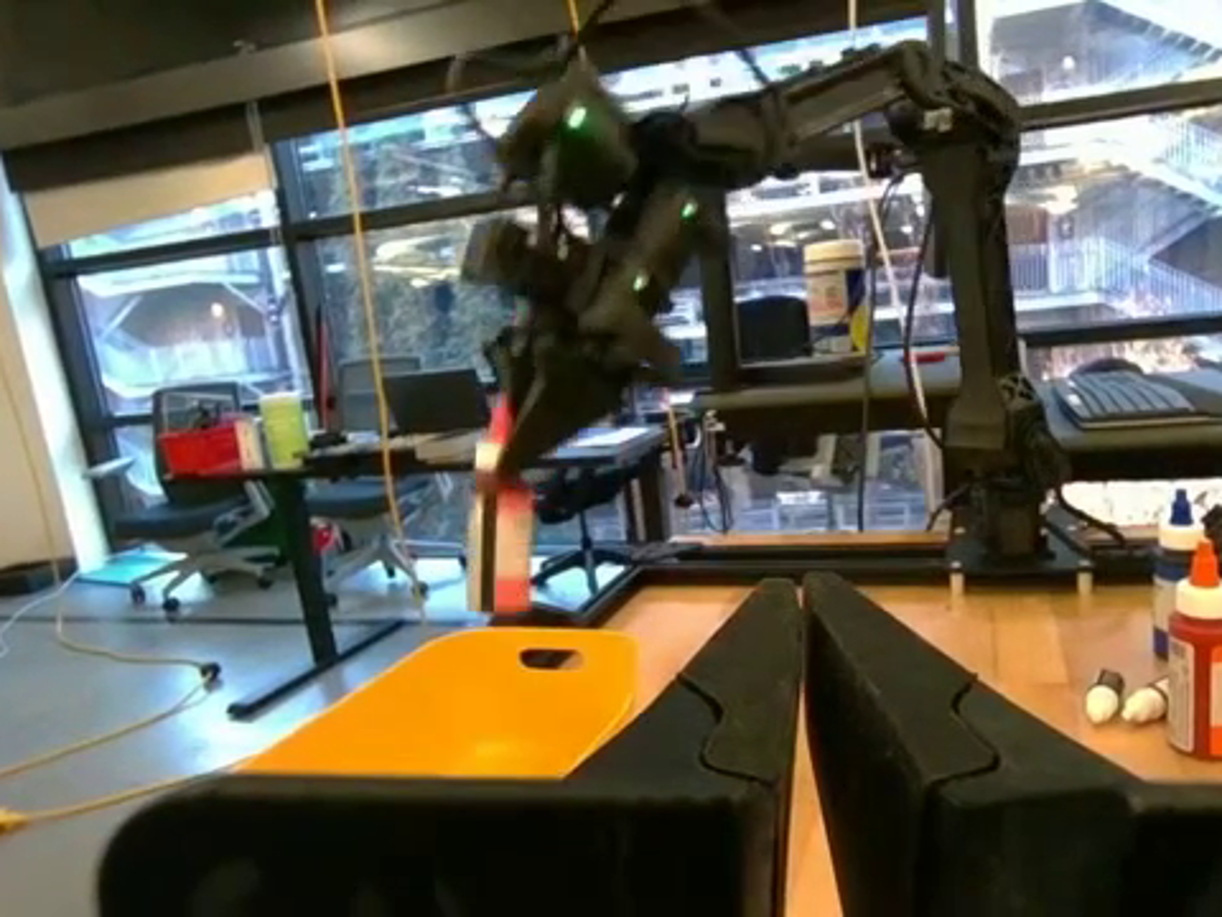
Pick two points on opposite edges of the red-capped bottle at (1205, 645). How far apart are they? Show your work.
Physical size ≈ 11.8 cm
Edges: (1202, 757), (1208, 541)
Size in the image = √((1208 − 1202)² + (757 − 541)²) = 216 px
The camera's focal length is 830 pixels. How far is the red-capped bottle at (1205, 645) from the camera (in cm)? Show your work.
Depth = focal length × physical size / size in the image = 830 × 11.8 / 216 = 45.3 cm
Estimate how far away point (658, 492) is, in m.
2.629
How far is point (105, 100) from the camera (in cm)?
355.0
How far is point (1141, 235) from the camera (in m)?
3.015
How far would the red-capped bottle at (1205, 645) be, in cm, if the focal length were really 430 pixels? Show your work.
Depth = focal length × physical size / size in the image = 430 × 11.8 / 216 = 23.5 cm
